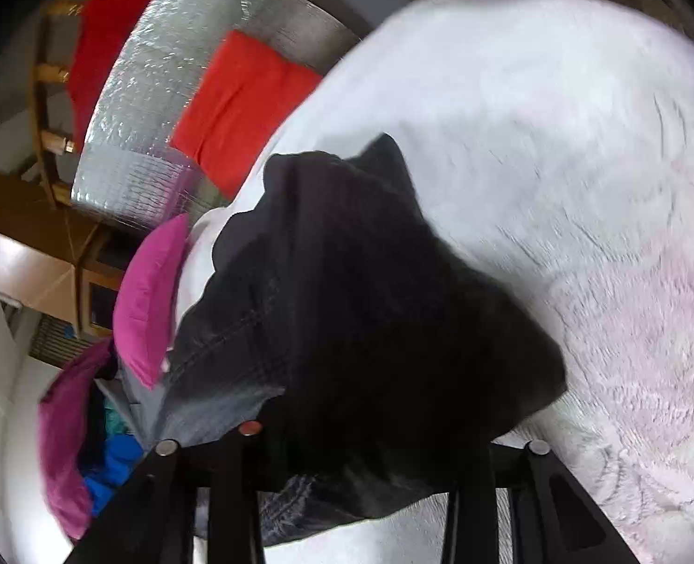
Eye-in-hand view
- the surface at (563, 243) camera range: 9.7 centimetres.
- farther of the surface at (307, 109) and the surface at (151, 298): The surface at (151, 298).
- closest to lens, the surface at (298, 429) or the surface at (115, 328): The surface at (298, 429).
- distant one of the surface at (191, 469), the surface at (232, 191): The surface at (232, 191).
